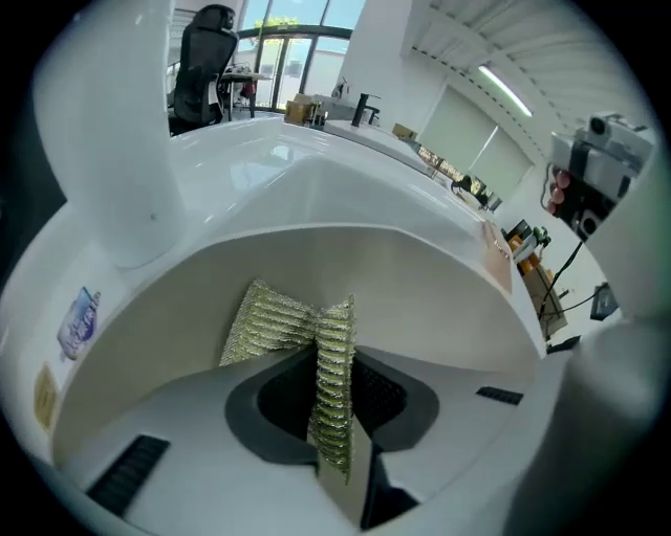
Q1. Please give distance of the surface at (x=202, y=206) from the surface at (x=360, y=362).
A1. Approx. 130 mm

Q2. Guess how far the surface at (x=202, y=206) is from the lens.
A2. Approx. 79 mm

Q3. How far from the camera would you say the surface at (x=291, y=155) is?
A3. Approx. 158 mm

